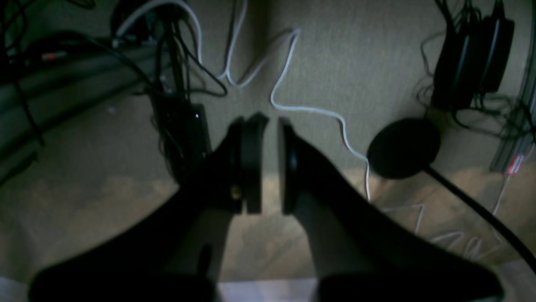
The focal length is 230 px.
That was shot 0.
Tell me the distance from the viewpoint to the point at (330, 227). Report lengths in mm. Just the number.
67
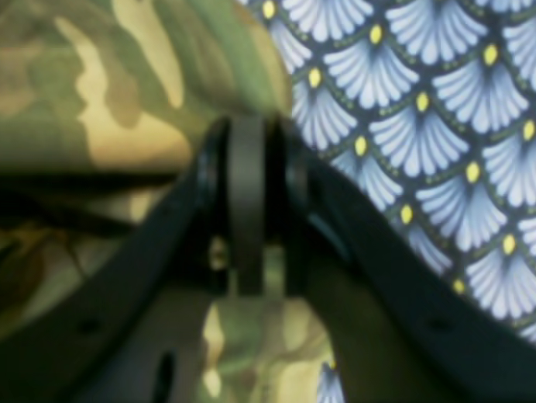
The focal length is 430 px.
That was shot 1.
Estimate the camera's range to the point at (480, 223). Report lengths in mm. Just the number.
149
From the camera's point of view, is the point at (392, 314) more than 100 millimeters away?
no
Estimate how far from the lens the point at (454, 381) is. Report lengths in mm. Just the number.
50
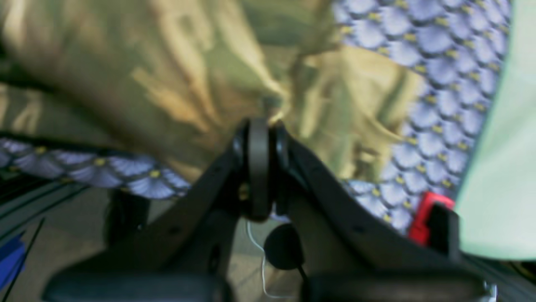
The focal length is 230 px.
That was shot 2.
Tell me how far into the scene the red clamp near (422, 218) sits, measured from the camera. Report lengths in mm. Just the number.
228
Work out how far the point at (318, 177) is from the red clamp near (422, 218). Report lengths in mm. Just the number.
212
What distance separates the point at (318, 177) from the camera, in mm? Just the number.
78
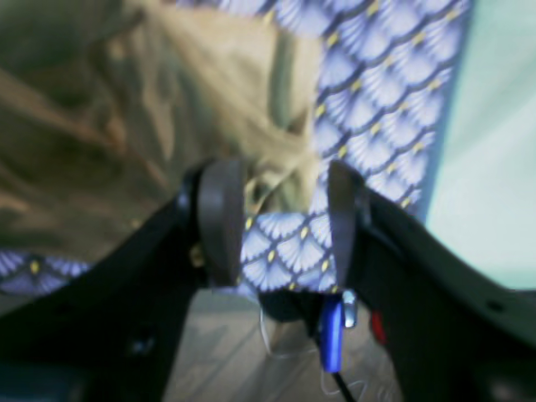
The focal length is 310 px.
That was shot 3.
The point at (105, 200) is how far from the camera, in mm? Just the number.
172
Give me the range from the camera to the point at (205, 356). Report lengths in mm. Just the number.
1018
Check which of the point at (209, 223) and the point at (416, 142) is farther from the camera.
point at (416, 142)
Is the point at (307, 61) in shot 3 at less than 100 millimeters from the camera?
no
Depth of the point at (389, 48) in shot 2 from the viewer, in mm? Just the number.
195
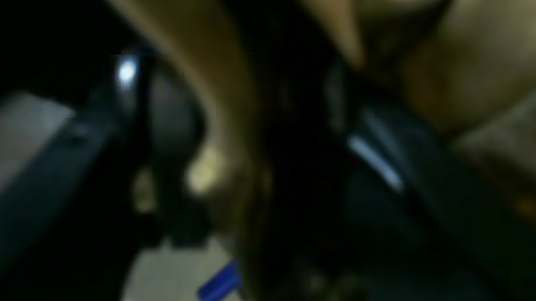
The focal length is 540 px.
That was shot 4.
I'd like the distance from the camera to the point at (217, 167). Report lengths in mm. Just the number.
94
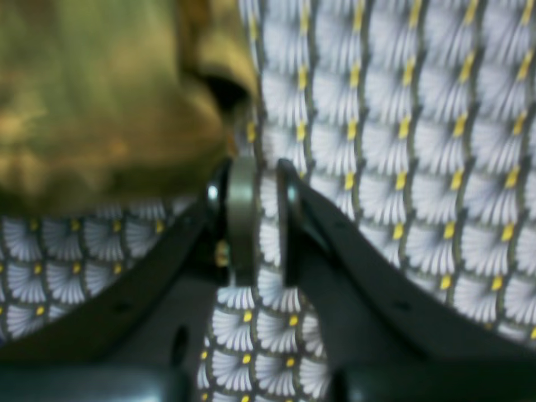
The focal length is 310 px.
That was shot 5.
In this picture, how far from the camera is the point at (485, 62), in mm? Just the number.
153
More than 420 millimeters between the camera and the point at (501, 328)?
no
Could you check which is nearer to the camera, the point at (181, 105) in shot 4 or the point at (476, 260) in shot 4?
point at (476, 260) in shot 4
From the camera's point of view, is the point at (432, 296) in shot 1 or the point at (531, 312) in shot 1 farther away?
point at (531, 312) in shot 1
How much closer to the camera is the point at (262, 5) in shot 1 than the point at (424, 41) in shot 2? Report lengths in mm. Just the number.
54
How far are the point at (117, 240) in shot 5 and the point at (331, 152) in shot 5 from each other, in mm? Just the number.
138
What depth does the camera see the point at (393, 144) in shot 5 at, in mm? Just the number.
163
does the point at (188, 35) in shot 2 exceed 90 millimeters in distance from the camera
yes
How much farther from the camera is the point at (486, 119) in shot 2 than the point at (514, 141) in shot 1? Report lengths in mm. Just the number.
77
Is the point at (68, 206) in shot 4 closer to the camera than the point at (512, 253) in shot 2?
yes
